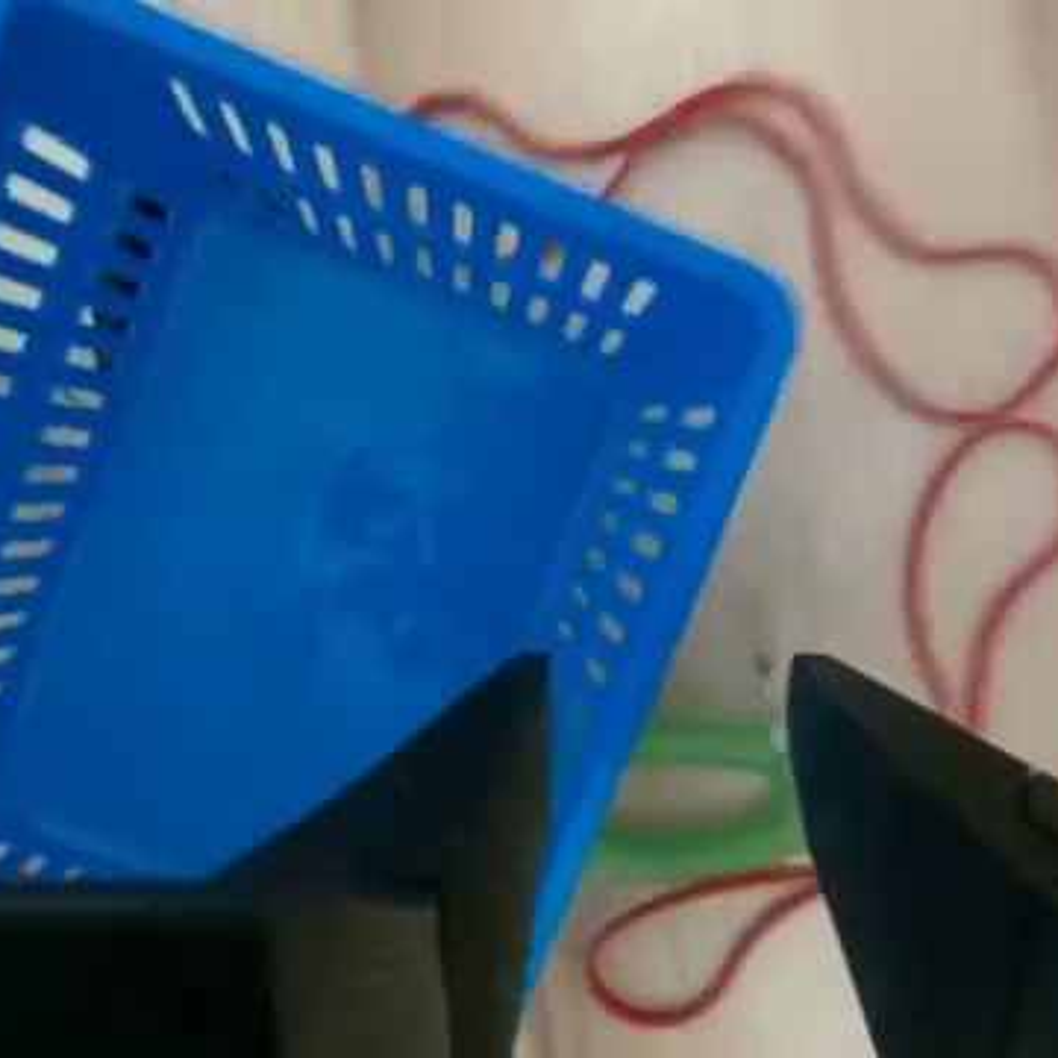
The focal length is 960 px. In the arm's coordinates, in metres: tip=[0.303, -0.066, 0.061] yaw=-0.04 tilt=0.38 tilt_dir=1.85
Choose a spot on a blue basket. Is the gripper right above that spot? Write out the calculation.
Blue basket: pixel (298, 415)
Where the gripper would land: (682, 684)
Gap right in the image ~ -0.076 m
Gap up in the image ~ 0.044 m
Image right, in the arm's axes = (cos(yaw), sin(yaw)) = (cos(-0.04), sin(-0.04)) = (0.999, -0.040)
Image up, in the arm's axes = (-sin(yaw), cos(yaw)) = (0.040, 0.999)
Move = gap right * image right + gap up * image up = -0.076 * (0.999, -0.040) + 0.044 * (0.040, 0.999) = (-0.074, 0.047) m
Goal = tip + move = (0.303, -0.066) + (-0.074, 0.047) = (0.229, -0.019) m
Length of the move = sqrt((-0.074)**2 + 0.047**2) = 0.088 m
Lined up (within 0.02 m)? 0.088 >= 0.02, so no
